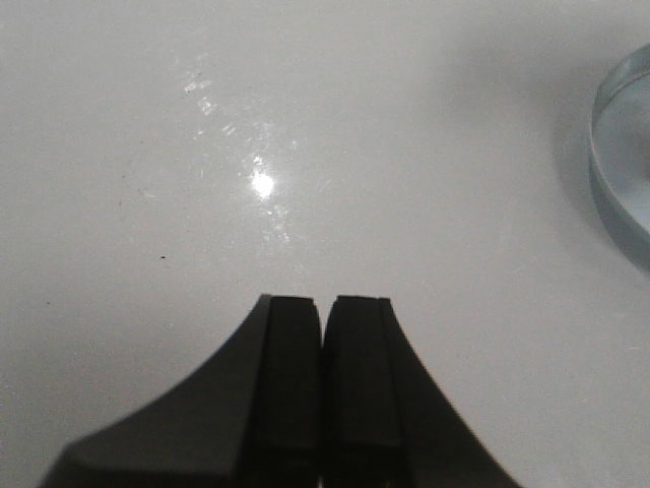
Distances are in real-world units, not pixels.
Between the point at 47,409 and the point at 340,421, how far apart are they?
0.906ft

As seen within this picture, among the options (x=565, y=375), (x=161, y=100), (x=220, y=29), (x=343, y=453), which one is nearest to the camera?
(x=343, y=453)

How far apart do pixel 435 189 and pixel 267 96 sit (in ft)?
0.466

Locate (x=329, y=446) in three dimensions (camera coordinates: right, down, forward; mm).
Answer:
(1, 32, 72)

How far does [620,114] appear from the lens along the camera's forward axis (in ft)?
1.126

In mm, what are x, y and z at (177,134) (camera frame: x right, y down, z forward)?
(-107, -62, 360)

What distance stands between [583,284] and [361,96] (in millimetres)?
193

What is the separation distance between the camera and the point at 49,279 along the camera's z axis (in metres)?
0.318

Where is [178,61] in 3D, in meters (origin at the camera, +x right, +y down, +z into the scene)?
(-0.115, -0.124, 0.389)

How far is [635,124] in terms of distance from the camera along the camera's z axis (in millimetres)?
339

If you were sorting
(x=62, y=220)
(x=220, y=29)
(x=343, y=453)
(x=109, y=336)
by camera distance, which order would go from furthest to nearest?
(x=220, y=29) → (x=62, y=220) → (x=109, y=336) → (x=343, y=453)

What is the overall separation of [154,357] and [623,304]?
10.76 inches

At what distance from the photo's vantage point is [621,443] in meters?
0.260

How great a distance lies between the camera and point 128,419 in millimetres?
70

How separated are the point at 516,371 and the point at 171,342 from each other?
198 mm

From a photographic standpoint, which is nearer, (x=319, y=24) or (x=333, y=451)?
(x=333, y=451)

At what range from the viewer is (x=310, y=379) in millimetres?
82

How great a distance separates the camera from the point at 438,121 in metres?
0.351

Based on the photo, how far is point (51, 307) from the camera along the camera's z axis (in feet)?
1.016

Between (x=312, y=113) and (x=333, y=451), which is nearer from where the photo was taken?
(x=333, y=451)

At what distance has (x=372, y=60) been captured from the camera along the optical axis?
378 millimetres

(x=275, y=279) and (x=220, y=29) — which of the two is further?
(x=220, y=29)

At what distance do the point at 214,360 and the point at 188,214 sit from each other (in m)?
0.259
